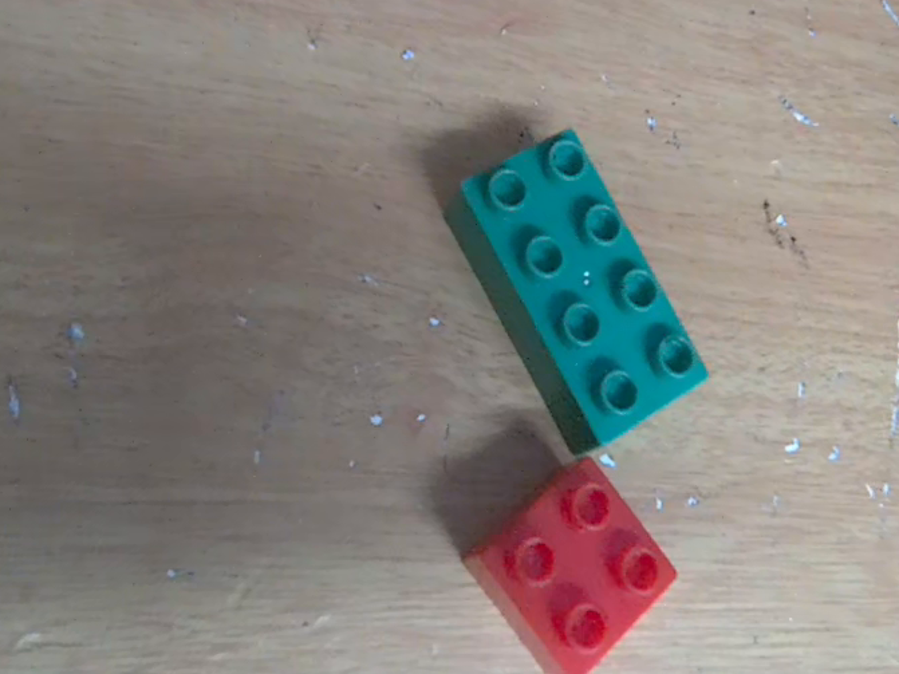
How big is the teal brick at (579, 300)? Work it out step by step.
Physical span ~ 6.3 cm
Edges: (505, 161), (643, 419)
Span in pixels = sqrt((643 - 505)**2 + (419 - 161)**2) = 293 px
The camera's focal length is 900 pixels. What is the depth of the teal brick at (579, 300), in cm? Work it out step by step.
Distance from the camera = focal length * physical span / span in pixels = 900 * 6.3 / 293 = 19.4 cm
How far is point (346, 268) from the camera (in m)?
0.210
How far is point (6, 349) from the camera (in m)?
0.185
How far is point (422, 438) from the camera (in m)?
0.206
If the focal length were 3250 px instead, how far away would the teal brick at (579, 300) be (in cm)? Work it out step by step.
Distance from the camera = focal length * physical span / span in pixels = 3250 * 6.3 / 293 = 69.9 cm
